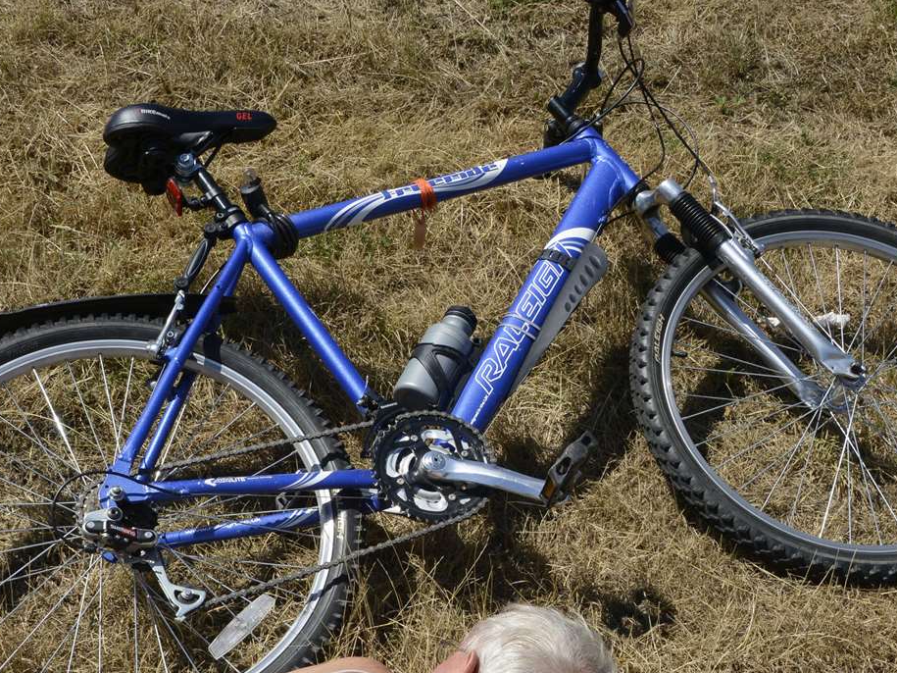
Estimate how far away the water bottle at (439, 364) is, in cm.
332.4
